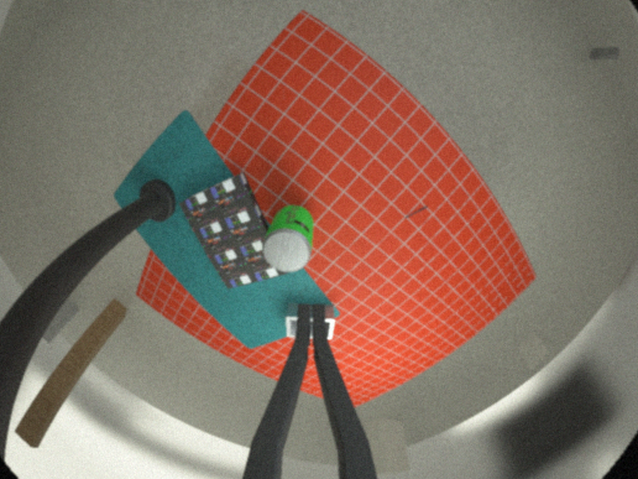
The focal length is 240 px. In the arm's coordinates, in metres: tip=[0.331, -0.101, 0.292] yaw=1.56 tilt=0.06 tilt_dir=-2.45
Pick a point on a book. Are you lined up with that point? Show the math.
Book: pixel (231, 230)
Spot straight below the gripper: (318, 185)
Gap right in the picture ~ -0.161 m
Gap up in the picture ~ -0.080 m
Picture right, in the arm's axes = (cos(yaw), sin(yaw)) = (cos(1.56), sin(1.56)) = (0.011, 1.000)
Picture up, in the arm's axes = (-sin(yaw), cos(yaw)) = (-1.000, 0.011)
Move = gap right * picture right + gap up * picture up = -0.161 * (0.011, 1.000) + (-0.080) * (-1.000, 0.011) = (0.078, -0.162) m
Goal = tip + move = (0.331, -0.101) + (0.078, -0.162) = (0.409, -0.263) m
Distance to move = sqrt(0.078**2 + (-0.162)**2) = 0.180 m
Lined up (within 0.02 m)? 0.180 >= 0.02, so no
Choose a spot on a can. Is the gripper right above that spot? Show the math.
Can: pixel (289, 239)
Spot straight below the gripper: (318, 185)
Gap right in the picture ~ -0.038 m
Gap up in the picture ~ -0.050 m
Picture right, in the arm's axes = (cos(yaw), sin(yaw)) = (cos(1.56), sin(1.56)) = (0.011, 1.000)
Picture up, in the arm's axes = (-sin(yaw), cos(yaw)) = (-1.000, 0.011)
Move = gap right * picture right + gap up * picture up = -0.038 * (0.011, 1.000) + (-0.050) * (-1.000, 0.011) = (0.050, -0.039) m
Goal = tip + move = (0.331, -0.101) + (0.050, -0.039) = (0.381, -0.140) m
Distance to move = sqrt(0.050**2 + (-0.039)**2) = 0.063 m
Lined up (within 0.02 m)? 0.063 >= 0.02, so no
